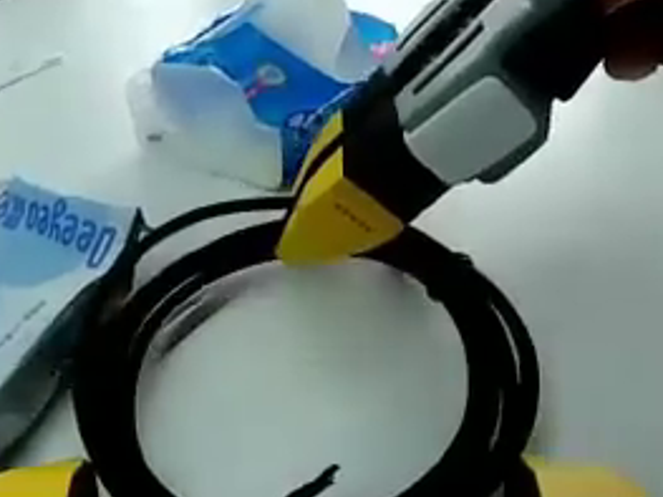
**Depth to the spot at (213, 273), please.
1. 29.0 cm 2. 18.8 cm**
2

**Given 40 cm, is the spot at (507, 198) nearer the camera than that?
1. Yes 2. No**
1

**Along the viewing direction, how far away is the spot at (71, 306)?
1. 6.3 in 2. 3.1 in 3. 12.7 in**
1

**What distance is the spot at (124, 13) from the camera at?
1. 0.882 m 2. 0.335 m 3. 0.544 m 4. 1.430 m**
3

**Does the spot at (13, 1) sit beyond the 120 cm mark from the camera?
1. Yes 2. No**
2

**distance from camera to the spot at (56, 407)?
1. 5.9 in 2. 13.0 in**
1

